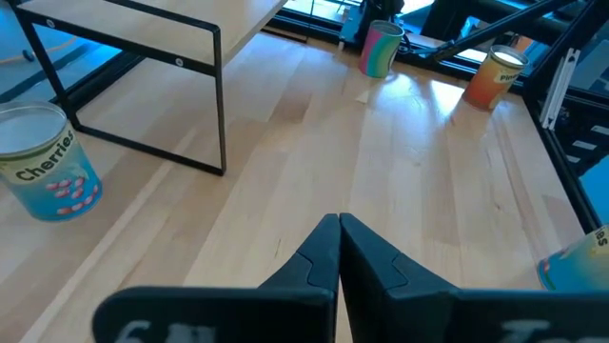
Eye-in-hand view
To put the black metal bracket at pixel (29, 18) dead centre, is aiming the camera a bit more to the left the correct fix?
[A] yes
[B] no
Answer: A
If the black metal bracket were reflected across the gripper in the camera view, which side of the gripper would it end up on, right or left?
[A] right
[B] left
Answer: A
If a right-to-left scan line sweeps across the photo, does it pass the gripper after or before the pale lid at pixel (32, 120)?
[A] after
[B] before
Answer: B
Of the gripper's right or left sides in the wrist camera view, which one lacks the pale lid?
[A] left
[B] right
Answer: B
